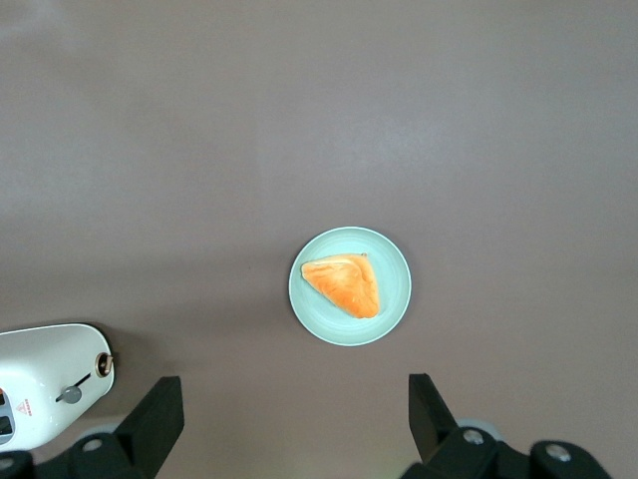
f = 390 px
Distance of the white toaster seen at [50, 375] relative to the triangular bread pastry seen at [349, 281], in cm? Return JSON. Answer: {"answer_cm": 43.8}
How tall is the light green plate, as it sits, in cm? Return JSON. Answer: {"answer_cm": 1.6}
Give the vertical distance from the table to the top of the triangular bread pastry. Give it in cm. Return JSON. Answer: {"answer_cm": 4.1}
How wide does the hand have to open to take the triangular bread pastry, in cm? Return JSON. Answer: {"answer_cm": 10.0}
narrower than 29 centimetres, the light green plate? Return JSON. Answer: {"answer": true}
